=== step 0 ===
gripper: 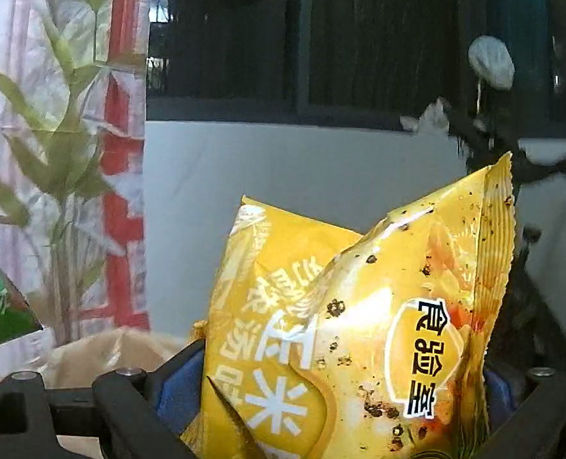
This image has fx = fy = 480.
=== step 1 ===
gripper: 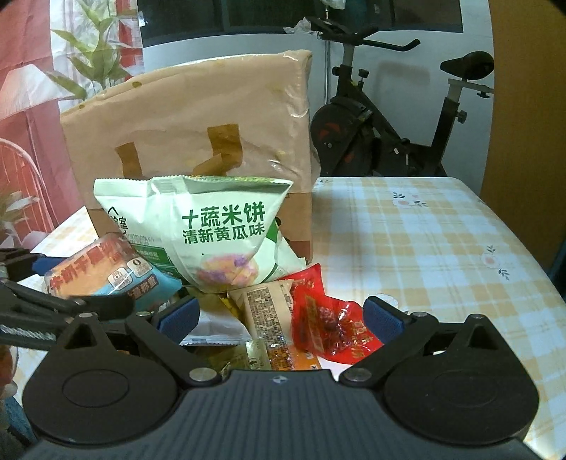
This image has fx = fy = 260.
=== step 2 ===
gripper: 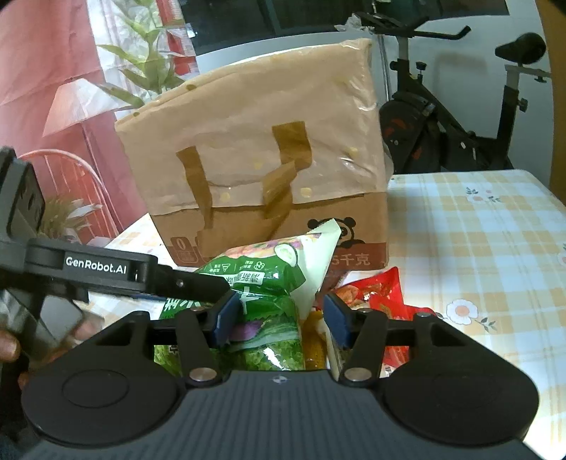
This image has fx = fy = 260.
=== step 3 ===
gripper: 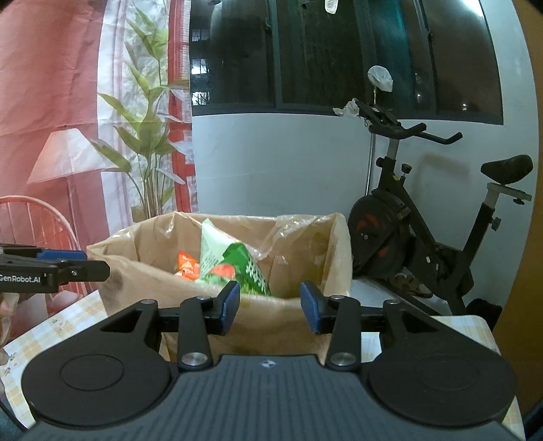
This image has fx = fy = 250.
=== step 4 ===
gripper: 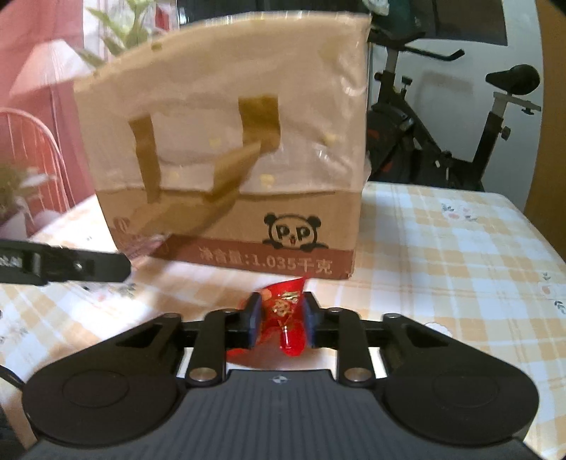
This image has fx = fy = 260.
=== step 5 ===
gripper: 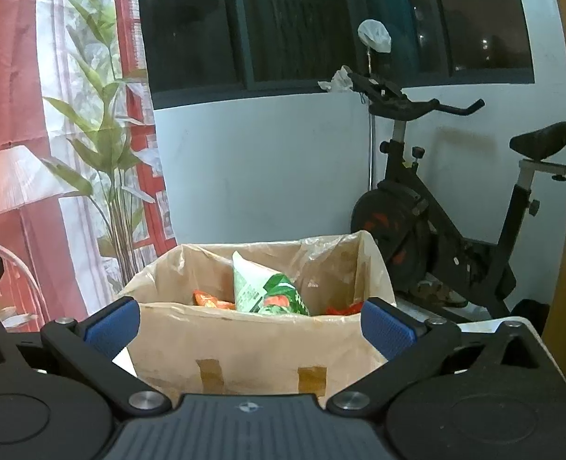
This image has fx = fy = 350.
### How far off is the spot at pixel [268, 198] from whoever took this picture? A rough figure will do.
59 in.

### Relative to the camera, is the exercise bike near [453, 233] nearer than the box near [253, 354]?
No.

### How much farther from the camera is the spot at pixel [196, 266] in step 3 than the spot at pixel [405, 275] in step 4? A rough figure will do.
6 in.

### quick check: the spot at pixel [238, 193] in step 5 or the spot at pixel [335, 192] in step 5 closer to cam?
The spot at pixel [238, 193] in step 5.

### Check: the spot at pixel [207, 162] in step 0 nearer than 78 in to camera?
Yes.

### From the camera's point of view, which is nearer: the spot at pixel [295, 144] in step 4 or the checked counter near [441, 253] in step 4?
The spot at pixel [295, 144] in step 4.

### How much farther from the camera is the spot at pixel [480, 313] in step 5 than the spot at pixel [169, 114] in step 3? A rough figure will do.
22 in.

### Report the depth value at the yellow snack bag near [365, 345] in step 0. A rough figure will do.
4 in.

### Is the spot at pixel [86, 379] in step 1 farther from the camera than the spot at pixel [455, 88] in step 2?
No.

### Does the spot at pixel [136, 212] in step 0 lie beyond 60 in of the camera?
No.

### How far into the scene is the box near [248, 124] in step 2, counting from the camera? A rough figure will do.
8 in.

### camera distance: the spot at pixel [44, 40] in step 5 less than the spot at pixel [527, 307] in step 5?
Yes.

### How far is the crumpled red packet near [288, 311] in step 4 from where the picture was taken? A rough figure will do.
5 in.

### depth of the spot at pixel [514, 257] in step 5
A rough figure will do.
47 in.

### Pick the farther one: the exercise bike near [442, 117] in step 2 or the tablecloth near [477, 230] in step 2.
The exercise bike.

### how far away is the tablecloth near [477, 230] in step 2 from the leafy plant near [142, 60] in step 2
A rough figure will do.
35 in.

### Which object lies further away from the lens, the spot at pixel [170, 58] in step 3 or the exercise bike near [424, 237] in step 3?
The exercise bike near [424, 237] in step 3.

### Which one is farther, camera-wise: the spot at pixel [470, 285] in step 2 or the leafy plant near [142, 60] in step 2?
The leafy plant near [142, 60] in step 2.

